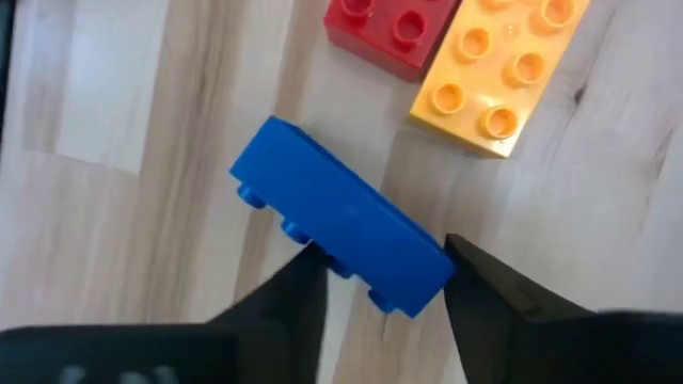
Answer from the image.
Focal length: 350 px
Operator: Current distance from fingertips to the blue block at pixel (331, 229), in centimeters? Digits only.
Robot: 2.7
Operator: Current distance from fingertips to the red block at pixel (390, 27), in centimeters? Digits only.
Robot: 6.6
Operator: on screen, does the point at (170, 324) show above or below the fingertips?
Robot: below
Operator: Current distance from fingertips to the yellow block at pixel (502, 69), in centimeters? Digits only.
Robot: 6.3
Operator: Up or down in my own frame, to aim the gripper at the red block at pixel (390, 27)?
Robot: up
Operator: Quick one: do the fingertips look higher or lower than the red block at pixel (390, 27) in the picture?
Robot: lower
